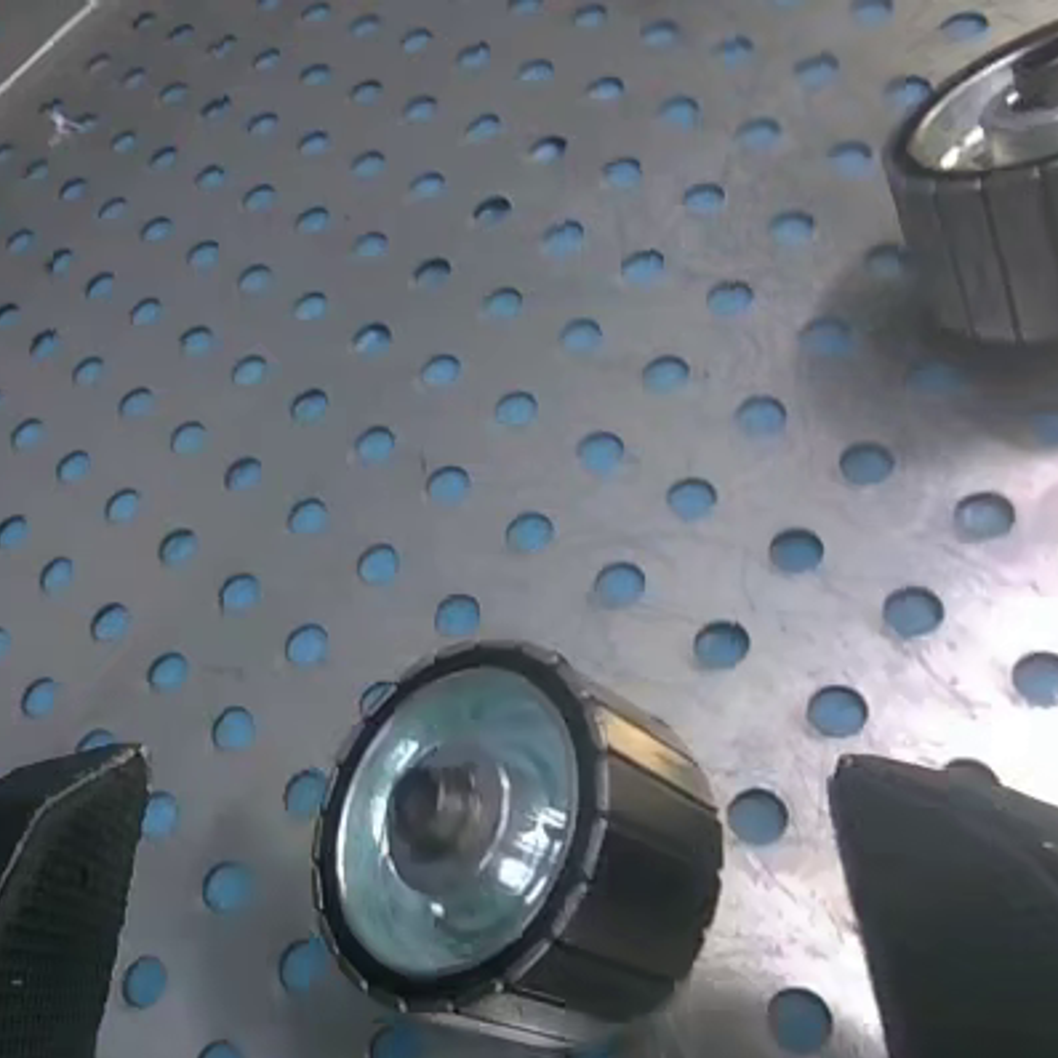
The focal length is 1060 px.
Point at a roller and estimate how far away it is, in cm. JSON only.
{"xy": [515, 840], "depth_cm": 9.3}
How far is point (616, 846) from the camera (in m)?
0.090
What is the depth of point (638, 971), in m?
0.098
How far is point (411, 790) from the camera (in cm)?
10.0
